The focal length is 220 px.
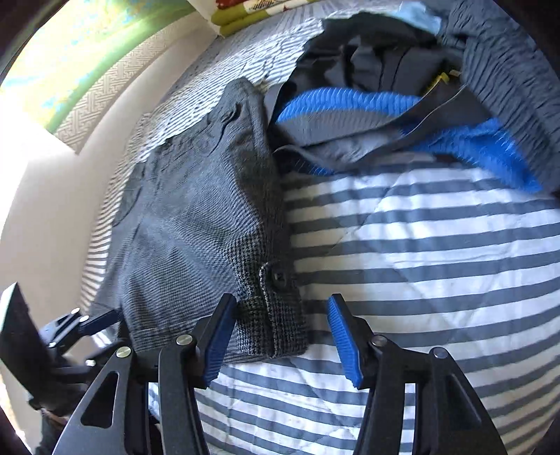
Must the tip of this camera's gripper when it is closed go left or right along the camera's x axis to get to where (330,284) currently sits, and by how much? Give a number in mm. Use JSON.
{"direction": "right", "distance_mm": 32}

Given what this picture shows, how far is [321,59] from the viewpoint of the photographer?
199 millimetres

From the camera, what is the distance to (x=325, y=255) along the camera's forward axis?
14.8cm

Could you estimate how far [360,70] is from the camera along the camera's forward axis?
156 millimetres

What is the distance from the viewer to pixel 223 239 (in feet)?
0.453

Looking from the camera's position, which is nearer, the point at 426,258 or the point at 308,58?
the point at 426,258

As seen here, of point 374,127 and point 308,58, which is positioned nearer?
point 374,127

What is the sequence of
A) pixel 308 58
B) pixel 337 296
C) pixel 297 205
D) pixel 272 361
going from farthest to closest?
pixel 308 58, pixel 297 205, pixel 272 361, pixel 337 296

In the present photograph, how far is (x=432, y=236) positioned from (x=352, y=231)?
0.186 feet

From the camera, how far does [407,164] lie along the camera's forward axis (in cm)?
13.7

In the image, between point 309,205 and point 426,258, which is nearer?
point 426,258

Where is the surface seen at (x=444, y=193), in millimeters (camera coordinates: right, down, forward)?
(115, -35, 117)

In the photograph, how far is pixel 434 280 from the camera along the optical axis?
4.21 inches

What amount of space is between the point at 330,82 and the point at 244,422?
34.4cm

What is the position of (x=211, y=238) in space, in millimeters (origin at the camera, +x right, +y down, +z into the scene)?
(-49, -3, 148)

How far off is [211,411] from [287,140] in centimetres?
25.9

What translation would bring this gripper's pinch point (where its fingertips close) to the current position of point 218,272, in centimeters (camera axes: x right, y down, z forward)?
(-4.1, -1.7, 0.5)

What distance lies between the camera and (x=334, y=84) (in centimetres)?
18.7

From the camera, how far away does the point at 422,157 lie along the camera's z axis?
0.431 ft

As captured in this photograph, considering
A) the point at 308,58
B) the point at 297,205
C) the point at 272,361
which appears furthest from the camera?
the point at 308,58

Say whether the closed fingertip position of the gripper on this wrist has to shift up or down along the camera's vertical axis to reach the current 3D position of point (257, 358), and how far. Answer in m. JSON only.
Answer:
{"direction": "down", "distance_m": 0.048}

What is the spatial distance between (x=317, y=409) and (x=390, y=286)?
0.314 ft

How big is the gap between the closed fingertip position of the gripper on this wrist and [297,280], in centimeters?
2.7

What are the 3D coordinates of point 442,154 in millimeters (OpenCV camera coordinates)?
(125, -68, 123)

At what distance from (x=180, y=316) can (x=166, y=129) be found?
50.7 cm

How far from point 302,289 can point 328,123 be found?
129 millimetres

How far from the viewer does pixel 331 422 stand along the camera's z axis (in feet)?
0.342
